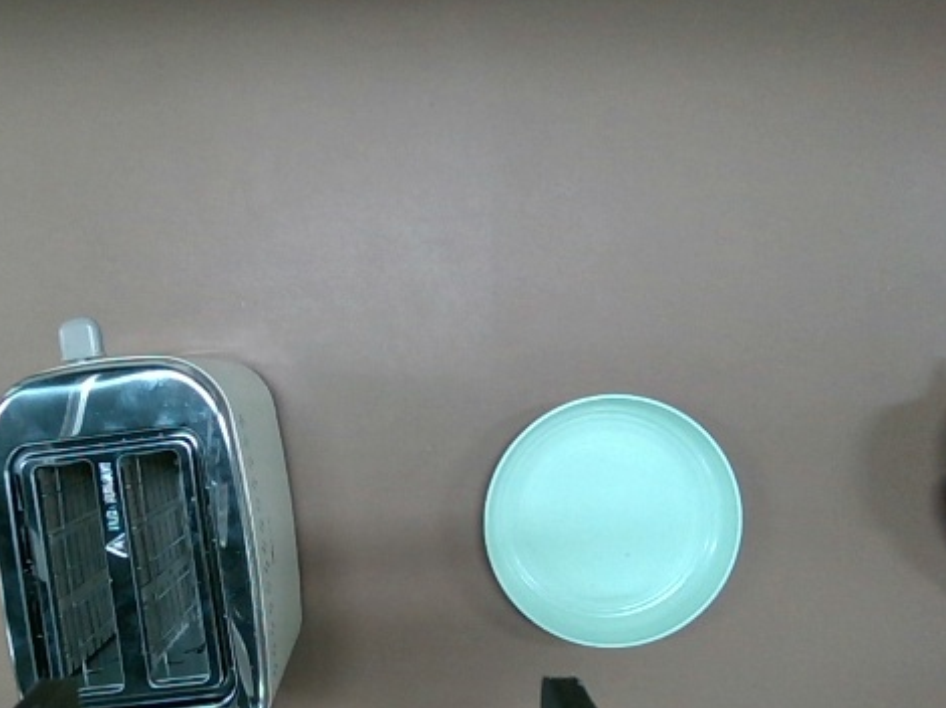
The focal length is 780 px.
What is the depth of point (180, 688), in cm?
45.8
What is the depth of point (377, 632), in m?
0.637
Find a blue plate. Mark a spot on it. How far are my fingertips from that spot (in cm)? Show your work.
Where the fingertips would meet: at (313, 693), depth: about 16.4 cm
Blue plate: at (612, 499), depth: about 61.7 cm
Ahead = object depth - fingertip depth = 61.7 - 16.4 = 45.3 cm
Right of the fingertips: about 20.9 cm
Down from the fingertips: about 1.8 cm
Total distance = sqrt(ahead^2 + right^2 + down^2) = sqrt(45.3^2 + 20.9^2 + 1.8^2) = 49.9 cm
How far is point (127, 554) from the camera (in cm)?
45.5
